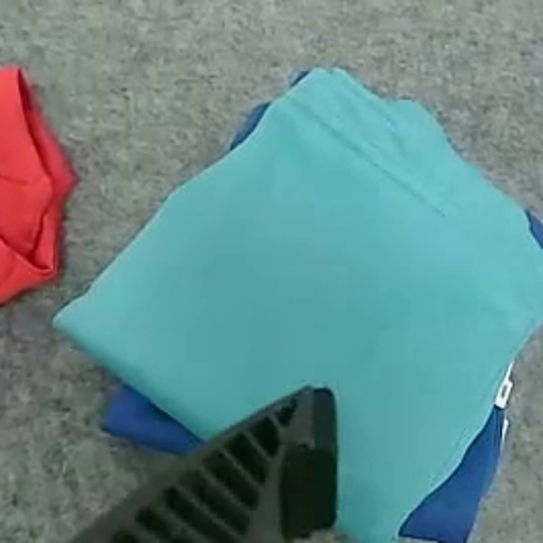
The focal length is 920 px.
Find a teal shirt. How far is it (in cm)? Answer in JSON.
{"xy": [319, 288], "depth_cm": 33.9}
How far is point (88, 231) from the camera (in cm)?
37.4
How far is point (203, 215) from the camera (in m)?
0.337
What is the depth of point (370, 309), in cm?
34.2
